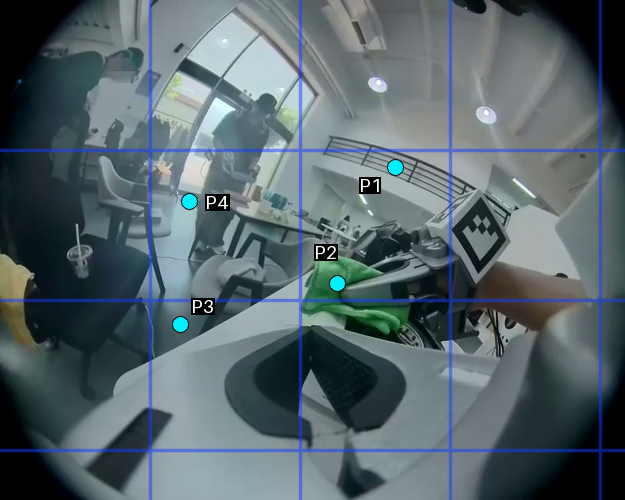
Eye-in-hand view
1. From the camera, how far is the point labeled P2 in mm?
about 171 millimetres
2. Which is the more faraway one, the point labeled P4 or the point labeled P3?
the point labeled P4
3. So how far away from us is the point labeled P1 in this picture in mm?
about 3532 millimetres
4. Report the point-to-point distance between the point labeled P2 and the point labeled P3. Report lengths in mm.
about 1119 millimetres
